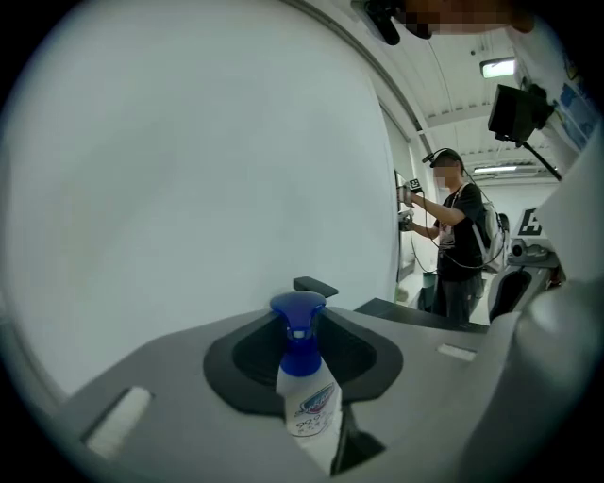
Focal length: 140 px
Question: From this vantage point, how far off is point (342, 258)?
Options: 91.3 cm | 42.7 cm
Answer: 42.7 cm

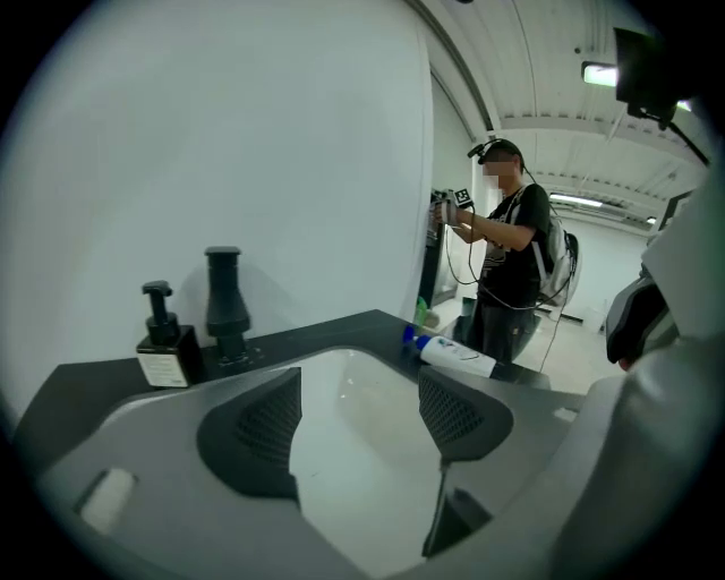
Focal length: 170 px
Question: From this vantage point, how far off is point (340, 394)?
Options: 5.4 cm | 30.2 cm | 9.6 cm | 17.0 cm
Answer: 30.2 cm

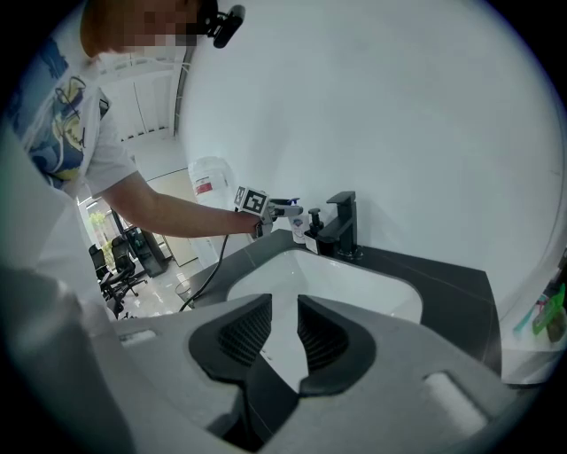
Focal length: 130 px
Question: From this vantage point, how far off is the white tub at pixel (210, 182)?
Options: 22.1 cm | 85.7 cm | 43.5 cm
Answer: 85.7 cm

